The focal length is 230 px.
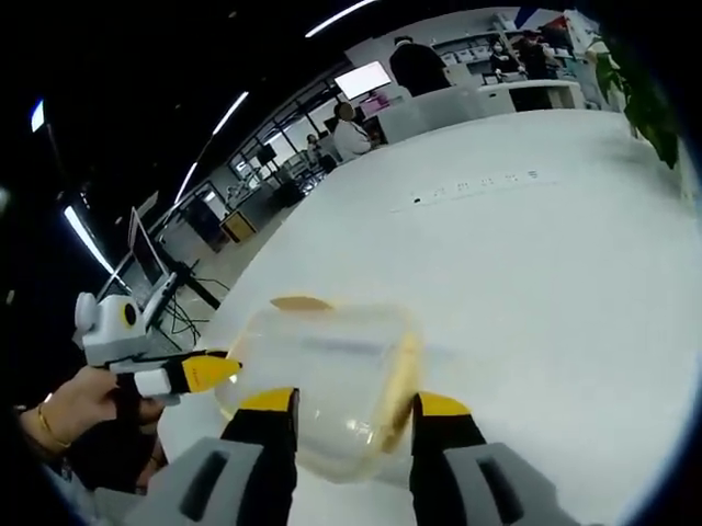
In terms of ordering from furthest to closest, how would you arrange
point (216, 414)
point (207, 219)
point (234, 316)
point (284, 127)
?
point (207, 219) > point (284, 127) > point (234, 316) > point (216, 414)

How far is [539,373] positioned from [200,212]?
5892mm

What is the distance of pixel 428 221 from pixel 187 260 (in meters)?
5.680

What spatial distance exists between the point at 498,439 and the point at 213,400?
1.179 ft

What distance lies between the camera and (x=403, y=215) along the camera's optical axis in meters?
0.356

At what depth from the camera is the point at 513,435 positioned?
3.70 inches

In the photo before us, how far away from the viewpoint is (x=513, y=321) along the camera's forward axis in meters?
0.150

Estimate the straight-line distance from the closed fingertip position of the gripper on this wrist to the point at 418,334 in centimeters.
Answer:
8.1

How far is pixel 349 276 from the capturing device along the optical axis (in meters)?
0.313

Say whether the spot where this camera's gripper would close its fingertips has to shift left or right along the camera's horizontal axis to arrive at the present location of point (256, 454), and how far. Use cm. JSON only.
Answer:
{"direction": "left", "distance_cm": 4.1}

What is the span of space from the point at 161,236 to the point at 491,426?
600.0cm

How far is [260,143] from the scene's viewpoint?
4.144 meters

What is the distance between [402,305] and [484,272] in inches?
3.54

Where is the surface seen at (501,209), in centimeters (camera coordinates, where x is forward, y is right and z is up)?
(24.3, 19.2, 9.0)

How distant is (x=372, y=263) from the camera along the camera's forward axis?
30.5cm

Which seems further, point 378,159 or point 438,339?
point 378,159

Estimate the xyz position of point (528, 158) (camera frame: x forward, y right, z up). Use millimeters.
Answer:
(288, 323, 224)

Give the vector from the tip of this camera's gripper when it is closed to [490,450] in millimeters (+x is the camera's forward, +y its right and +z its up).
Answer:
(-80, 32, 1)

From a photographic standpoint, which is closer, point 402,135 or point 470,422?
point 470,422

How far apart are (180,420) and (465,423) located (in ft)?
1.497

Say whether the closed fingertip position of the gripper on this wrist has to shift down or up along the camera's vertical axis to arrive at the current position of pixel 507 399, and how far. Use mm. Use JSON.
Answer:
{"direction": "down", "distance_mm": 26}

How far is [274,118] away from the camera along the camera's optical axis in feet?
12.424

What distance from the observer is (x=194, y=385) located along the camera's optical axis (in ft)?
0.489

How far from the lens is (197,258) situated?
178.38 inches

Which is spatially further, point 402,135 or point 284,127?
point 284,127

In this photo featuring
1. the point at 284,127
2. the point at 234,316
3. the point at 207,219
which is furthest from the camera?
the point at 207,219

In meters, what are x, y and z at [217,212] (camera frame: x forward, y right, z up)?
(4.603, -3.178, 1.599)
